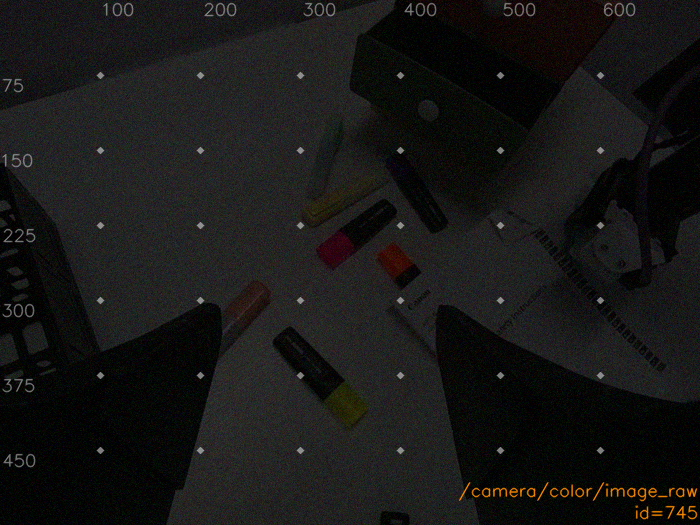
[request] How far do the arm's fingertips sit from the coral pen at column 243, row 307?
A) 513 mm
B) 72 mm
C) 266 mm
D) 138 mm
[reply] C) 266 mm
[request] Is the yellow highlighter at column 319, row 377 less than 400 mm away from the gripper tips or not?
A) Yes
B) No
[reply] A) Yes
